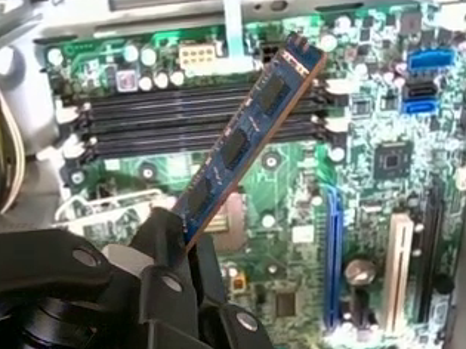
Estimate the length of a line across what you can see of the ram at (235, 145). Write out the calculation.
Physical size ~ 5.3 cm
Edge pixels: (182, 218), (310, 45)
Size in the image = sqrt((310 - 182)**2 + (218 - 45)**2) = 215 px
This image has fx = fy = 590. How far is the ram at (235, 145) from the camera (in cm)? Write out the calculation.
Depth = focal length * physical size / size in the image = 590 * 5.3 / 215 = 14.5 cm
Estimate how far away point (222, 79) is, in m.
0.327
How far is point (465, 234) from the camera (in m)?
0.372
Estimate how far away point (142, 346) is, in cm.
9.4
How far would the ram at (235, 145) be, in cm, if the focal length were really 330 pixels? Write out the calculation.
Depth = focal length * physical size / size in the image = 330 * 5.3 / 215 = 8.1 cm
